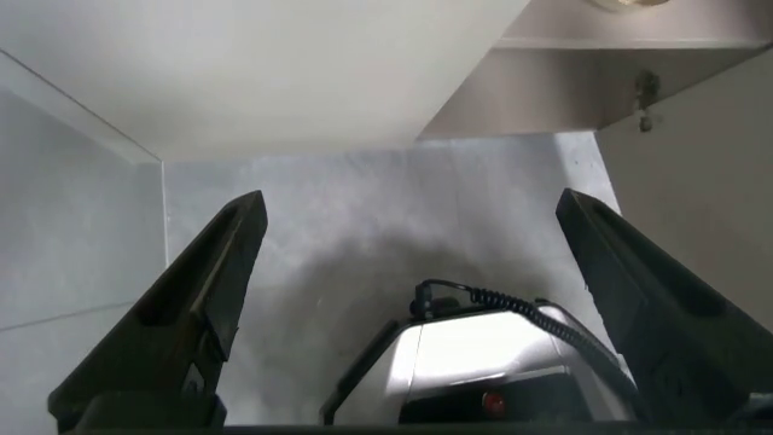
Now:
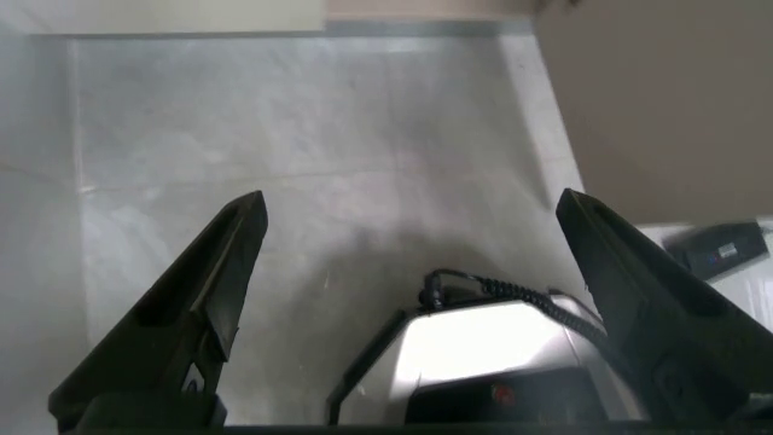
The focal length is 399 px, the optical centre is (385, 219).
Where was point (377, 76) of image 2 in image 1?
[446, 177]
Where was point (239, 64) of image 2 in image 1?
[319, 171]
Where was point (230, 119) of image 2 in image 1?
[310, 223]
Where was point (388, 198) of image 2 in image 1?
hidden
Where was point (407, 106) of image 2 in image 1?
[474, 205]
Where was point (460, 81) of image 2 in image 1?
[521, 179]
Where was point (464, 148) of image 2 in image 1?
[526, 243]
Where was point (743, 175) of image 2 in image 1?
out of view
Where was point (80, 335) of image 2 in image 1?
out of view
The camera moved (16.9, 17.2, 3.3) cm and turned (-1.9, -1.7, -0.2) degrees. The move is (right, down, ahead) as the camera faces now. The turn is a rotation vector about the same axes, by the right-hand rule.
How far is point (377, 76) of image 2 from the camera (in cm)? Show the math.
Match in image 1: (446, 177)
Lens distortion: small
Without the rotation = (446, 177) rotated by (1.9, 1.7, 0.2) degrees = (459, 164)
Shift in y = 164 - 76 = 88 px
Pixels from centre = 164 - 219 = -55 px
Depth = (focal length * move down - pixels from centre * move ahead) / shift = (399 * 17.2 - (-55) * 3.3) / 88 = (6862.8 - (-181.5)) / 88 = 7044.3 / 88 = 80.0 cm
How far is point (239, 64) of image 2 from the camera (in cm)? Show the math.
Match in image 1: (319, 171)
Lens distortion: small
Without the rotation = (319, 171) rotated by (1.9, 1.7, 0.2) degrees = (331, 158)
Shift in y = 158 - 64 = 94 px
Pixels from centre = 158 - 219 = -61 px
Depth = (focal length * move down - pixels from centre * move ahead) / shift = (399 * 17.2 - (-61) * 3.3) / 94 = (6862.8 - (-201.3)) / 94 = 7064.1 / 94 = 75.2 cm
